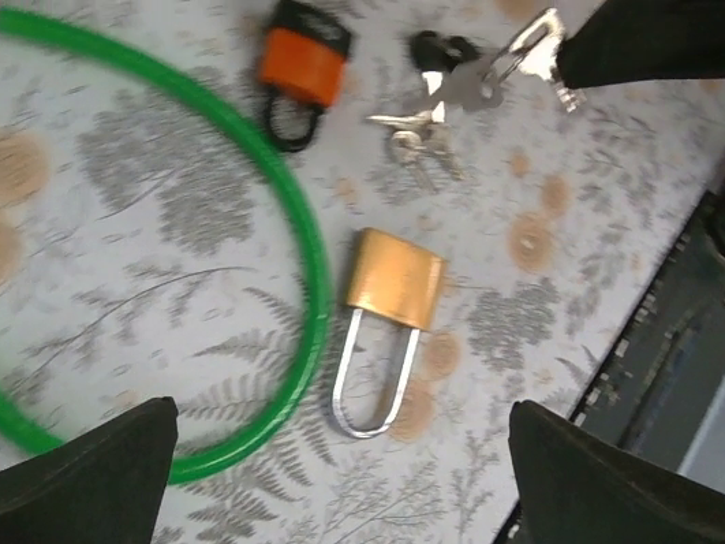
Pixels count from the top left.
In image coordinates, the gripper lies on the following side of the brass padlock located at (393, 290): left.
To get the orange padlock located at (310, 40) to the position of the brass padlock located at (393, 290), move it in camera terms 45 millimeters right, 125 millimeters down and 32 millimeters forward.
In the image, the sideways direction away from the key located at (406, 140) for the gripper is left.
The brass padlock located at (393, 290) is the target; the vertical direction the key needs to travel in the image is down.
